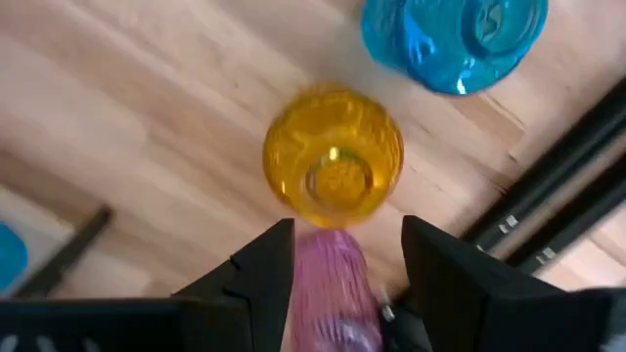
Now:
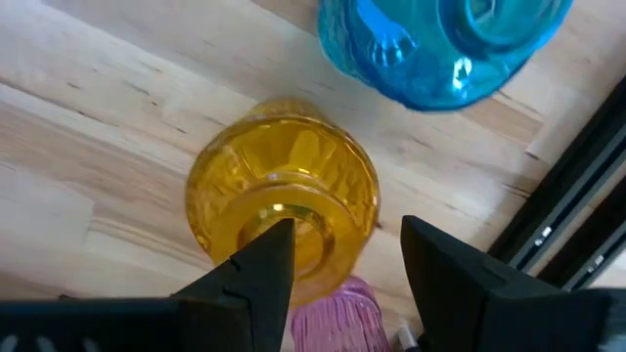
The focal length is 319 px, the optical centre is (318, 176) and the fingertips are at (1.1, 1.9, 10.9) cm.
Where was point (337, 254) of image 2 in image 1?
[370, 196]
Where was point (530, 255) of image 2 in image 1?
[497, 239]
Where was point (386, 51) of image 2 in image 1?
[419, 48]
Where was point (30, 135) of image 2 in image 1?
[112, 65]
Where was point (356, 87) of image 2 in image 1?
[381, 72]
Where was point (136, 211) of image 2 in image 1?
[184, 145]
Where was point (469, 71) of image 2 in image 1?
[472, 65]
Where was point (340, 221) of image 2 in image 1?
[378, 173]
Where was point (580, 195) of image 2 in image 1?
[542, 196]
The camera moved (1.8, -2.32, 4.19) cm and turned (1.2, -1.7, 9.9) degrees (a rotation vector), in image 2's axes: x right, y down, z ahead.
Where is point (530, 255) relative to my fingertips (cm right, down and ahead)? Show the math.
In image 1: (497, 239)
Lens distortion: small
Without the rotation = (497, 239) rotated by (-1.2, 1.7, -9.9) degrees = (519, 214)
Shift in y = 214 - 255 = -41 px
Pixels from centre = 214 - 176 = 38 px
Depth = (focal length * move down - pixels from centre * move ahead) / shift = (319 * (-2.32) - 38 * 4.19) / (-41) = (-740.08 - 159.22) / (-41) = -899.3 / (-41) = 21.9 cm
Right of the camera ~ 14.7 cm
Down from the camera ~ 5.5 cm
From the fingertips = (right, down, depth) - fingertips = (14.7, 5.5, 21.9) - (1.1, 1.9, 10.9) = (13.6, 3.6, 11.0) cm
Between the fingers? no
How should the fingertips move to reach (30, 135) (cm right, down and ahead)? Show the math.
In image 1: (112, 65)
Lens distortion: small
Without the rotation = (112, 65) rotated by (-1.2, 1.7, -9.9) degrees = (111, 110)
Shift in x = 111 - 30 = 81 px
Pixels from centre = 111 - 318 = -207 px
Depth = (focal length * move right - pixels from centre * move ahead) / shift = (319 * 1.8 - (-207) * 4.19) / 81 = (574.2 - (-867.33)) / 81 = 1441.53 / 81 = 17.8 cm
Right of the camera ~ -16.3 cm
Down from the camera ~ -2.3 cm
From the fingertips = (right, down, depth) - fingertips = (-16.3, -2.3, 17.8) - (1.1, 1.9, 10.9) = (-17.4, -4.2, 6.9) cm
Between the fingers? no
